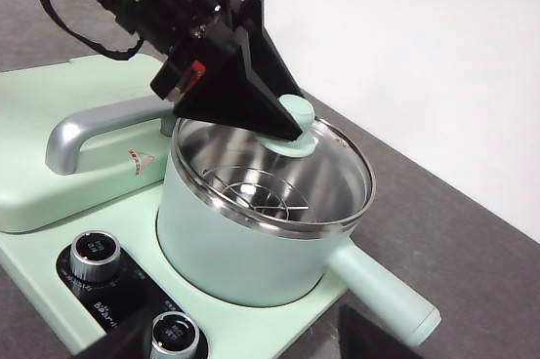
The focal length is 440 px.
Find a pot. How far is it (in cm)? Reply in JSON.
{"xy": [255, 218], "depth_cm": 27.7}
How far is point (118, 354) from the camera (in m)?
0.10
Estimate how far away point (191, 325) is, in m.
0.29
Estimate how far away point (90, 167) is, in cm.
34.5
